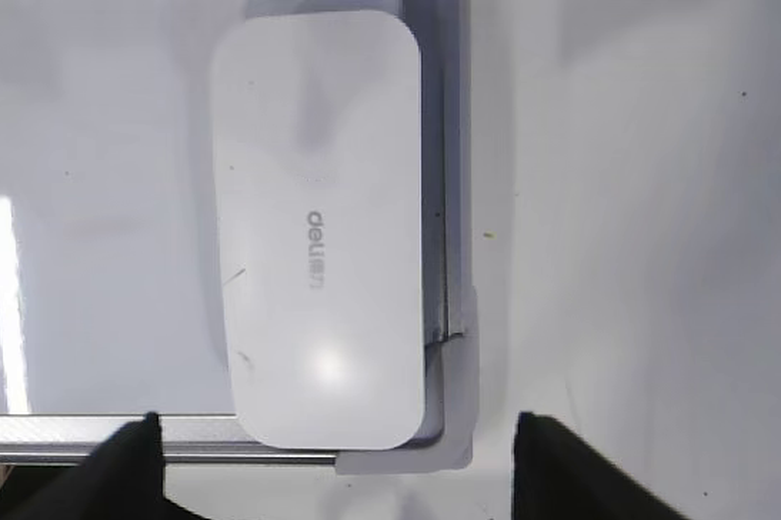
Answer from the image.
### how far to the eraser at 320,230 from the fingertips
0.095 m

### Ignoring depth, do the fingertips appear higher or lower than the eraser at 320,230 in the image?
lower

